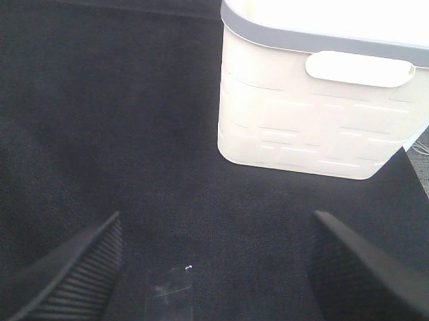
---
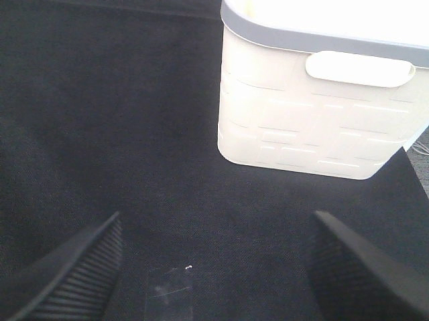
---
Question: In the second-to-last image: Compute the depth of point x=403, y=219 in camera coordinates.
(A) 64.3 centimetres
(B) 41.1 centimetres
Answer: B

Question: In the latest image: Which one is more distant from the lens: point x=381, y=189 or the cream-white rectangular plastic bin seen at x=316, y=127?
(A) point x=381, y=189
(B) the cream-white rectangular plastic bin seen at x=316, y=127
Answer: A

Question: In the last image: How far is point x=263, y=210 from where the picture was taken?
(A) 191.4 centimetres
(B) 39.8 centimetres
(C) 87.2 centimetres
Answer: B

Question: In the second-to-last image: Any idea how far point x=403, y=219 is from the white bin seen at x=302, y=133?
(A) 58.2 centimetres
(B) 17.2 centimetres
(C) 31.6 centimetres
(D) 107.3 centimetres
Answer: B

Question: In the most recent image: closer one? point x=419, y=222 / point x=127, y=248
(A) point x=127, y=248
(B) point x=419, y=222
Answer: A

